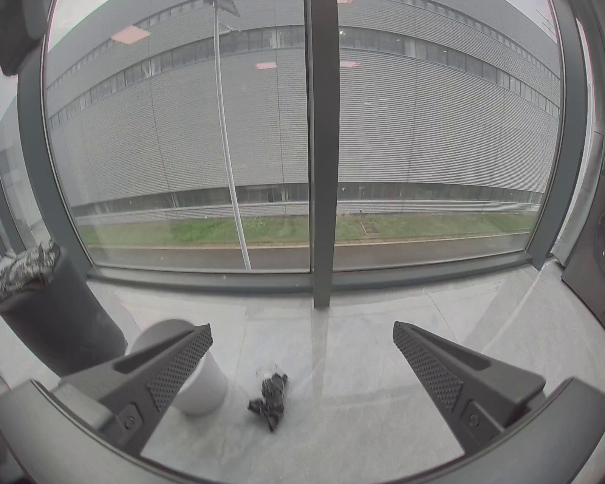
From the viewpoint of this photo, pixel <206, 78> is 48.3 centimetres away.
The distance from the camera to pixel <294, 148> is 62.5 centimetres.
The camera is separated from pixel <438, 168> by 64.8 centimetres.
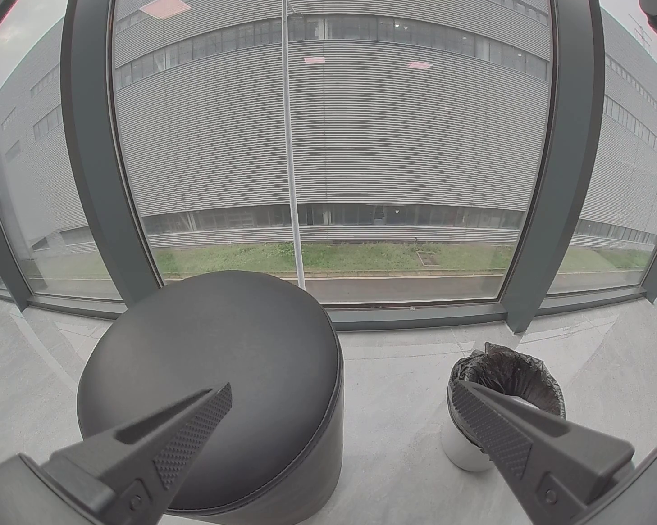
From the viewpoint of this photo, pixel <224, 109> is 56.5 centimetres away.
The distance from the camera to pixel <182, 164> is 63.9 centimetres.
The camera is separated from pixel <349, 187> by 67.5 centimetres.
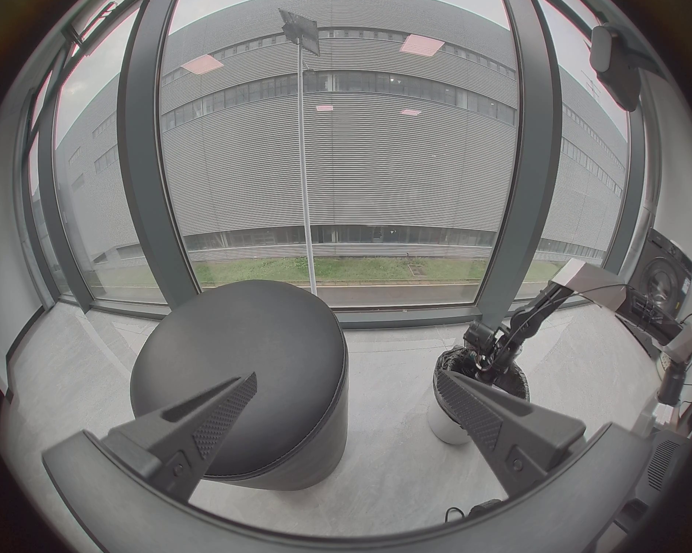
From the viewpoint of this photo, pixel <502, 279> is 69.5 centimetres away.
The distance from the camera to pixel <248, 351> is 21.0 centimetres.
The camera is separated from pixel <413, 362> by 68.2 centimetres.
